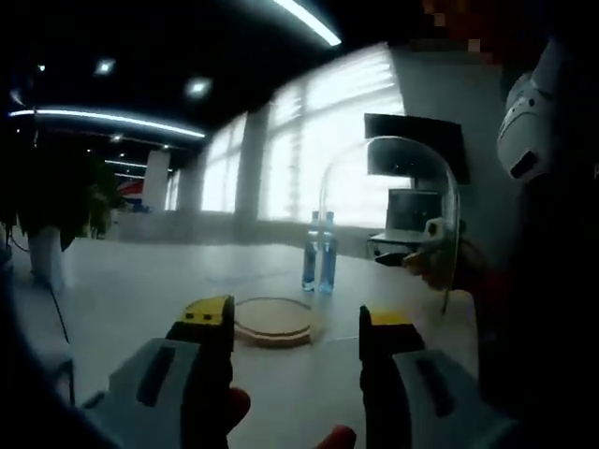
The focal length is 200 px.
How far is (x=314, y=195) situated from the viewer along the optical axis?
1888 millimetres

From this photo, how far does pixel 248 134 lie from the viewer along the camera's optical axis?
2.926 meters

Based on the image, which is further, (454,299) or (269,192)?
(269,192)

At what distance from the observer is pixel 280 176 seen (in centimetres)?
227.4

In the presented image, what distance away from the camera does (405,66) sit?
1191mm

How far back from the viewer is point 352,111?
1608mm

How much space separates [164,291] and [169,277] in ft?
0.369

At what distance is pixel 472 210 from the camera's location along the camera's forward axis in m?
0.850

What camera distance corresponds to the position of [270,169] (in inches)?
95.02

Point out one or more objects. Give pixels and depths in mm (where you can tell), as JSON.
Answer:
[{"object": "dark monitor", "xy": [412, 168]}, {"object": "bottle", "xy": [327, 257], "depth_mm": 490}, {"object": "dome", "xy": [393, 215]}]

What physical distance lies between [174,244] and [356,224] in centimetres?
132.1

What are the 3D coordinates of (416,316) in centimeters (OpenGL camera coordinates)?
(22.5, -20.0, -31.9)

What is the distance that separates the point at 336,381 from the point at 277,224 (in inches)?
83.00

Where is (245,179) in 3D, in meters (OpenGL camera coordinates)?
(-0.888, 0.581, -2.831)

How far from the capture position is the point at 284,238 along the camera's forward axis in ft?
7.068

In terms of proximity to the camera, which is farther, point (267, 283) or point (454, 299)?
point (267, 283)

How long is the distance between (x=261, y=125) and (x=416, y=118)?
2.341 metres

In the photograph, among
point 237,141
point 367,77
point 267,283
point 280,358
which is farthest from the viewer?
point 237,141
